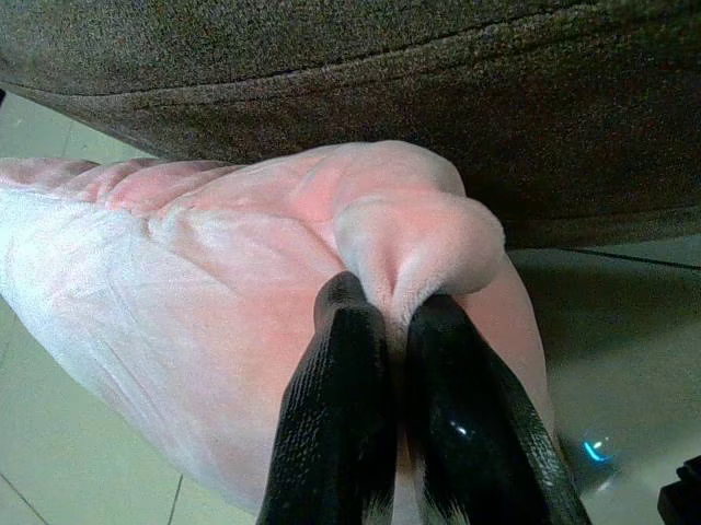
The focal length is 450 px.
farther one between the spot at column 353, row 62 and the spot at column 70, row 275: the spot at column 70, row 275
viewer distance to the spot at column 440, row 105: 14.5 cm
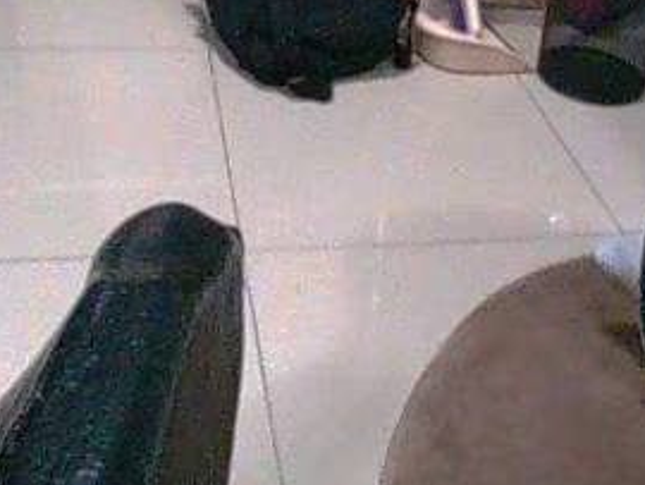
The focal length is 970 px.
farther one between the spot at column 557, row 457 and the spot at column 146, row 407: the spot at column 557, row 457
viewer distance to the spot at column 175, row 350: 7.2 cm
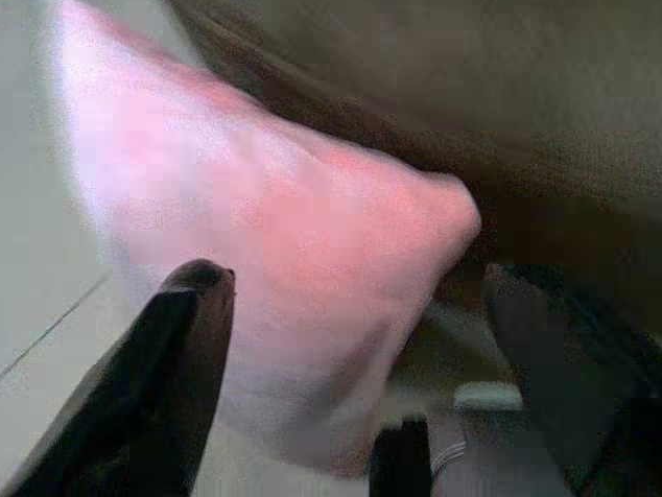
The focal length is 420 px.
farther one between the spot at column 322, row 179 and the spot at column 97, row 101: the spot at column 97, row 101
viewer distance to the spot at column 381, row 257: 15.2 cm
